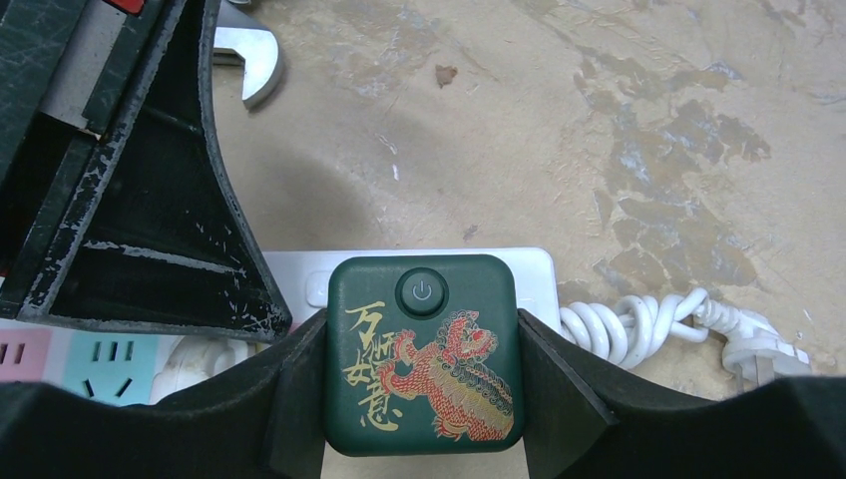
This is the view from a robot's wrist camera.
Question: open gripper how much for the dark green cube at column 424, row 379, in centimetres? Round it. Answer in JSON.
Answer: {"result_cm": 5}

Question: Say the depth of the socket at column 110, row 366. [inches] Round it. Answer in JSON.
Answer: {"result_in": 7}

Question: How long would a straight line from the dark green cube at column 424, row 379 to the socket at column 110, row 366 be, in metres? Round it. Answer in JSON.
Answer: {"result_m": 0.14}

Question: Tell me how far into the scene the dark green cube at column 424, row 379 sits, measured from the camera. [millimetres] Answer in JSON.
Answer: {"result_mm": 118}

